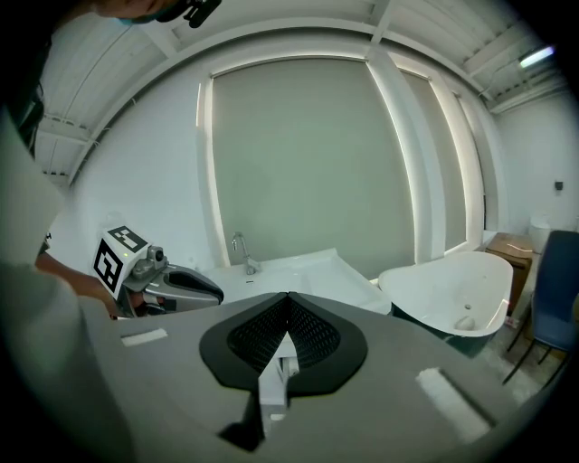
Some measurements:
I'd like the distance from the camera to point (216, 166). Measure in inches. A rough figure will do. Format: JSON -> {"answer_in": 35}
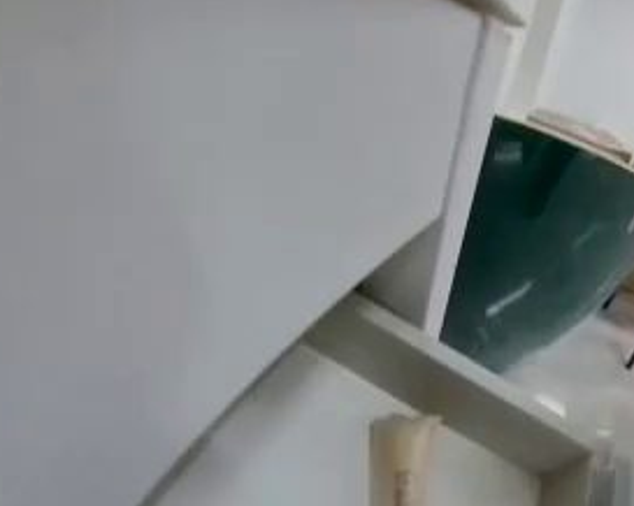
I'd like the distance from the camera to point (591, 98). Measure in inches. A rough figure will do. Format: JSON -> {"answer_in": 109}
